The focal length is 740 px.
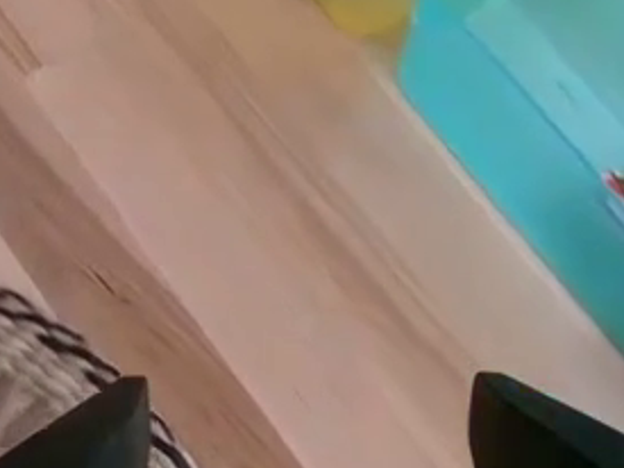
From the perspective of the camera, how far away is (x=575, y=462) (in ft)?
0.256

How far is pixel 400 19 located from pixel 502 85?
77mm

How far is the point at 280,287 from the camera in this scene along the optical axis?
30.7 centimetres

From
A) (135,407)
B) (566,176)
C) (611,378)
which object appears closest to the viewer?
(135,407)

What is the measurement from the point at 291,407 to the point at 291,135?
0.120 m

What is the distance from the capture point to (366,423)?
0.971 ft

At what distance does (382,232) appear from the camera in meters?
0.326

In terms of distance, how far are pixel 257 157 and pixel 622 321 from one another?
169 mm

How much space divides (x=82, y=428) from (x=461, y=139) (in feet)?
0.912

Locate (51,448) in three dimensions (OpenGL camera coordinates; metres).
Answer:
(-0.028, -0.023, -0.076)

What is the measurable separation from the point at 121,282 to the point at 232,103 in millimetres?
96

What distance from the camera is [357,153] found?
337mm

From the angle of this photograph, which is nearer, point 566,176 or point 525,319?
point 566,176

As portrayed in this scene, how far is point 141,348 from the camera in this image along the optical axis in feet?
0.937

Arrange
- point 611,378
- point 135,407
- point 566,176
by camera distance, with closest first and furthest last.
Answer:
point 135,407 → point 566,176 → point 611,378

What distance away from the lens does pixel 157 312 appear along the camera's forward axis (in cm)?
29.2

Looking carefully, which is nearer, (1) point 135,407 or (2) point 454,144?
(1) point 135,407

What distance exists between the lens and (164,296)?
11.60 inches

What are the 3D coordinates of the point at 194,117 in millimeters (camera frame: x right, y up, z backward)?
(-52, 51, -325)

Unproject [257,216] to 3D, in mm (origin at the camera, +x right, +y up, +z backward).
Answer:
(-24, 7, -316)

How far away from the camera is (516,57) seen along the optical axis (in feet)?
1.220

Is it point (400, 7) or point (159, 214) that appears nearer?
point (159, 214)

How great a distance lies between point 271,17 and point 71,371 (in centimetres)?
18.7
